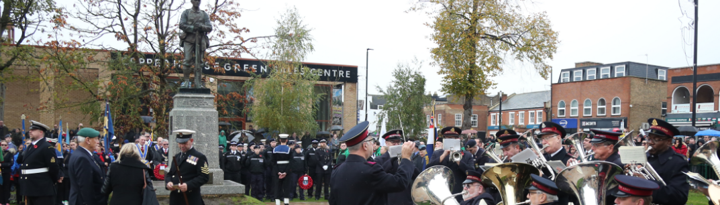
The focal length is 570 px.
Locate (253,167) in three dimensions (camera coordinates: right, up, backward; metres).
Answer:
(-2.85, -1.77, -15.77)

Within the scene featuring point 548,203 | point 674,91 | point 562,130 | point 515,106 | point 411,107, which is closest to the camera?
point 548,203

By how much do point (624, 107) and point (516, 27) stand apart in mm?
29222

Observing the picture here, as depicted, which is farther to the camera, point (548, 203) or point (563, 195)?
point (563, 195)

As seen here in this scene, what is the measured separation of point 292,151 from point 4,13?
10496mm

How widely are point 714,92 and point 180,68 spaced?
38.3 m

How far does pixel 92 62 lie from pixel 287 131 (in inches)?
452

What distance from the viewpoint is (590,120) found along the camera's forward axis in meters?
47.0

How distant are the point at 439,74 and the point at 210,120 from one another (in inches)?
412

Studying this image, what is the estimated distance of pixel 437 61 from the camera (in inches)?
791

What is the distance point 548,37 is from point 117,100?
14.6 metres

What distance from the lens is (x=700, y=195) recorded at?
1581 cm

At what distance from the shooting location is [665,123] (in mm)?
4707

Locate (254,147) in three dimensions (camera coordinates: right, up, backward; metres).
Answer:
(-2.97, -1.29, -16.56)

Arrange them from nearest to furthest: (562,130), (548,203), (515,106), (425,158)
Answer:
1. (548,203)
2. (562,130)
3. (425,158)
4. (515,106)

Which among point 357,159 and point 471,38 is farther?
point 471,38

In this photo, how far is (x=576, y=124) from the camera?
1891 inches

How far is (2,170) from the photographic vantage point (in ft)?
42.2

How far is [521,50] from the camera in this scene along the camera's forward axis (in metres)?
19.8

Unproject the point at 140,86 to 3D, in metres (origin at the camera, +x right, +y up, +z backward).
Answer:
(-7.25, 0.54, -19.71)

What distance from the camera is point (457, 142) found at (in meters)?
6.84

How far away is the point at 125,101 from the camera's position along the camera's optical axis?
18943 mm

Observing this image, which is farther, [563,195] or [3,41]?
[3,41]
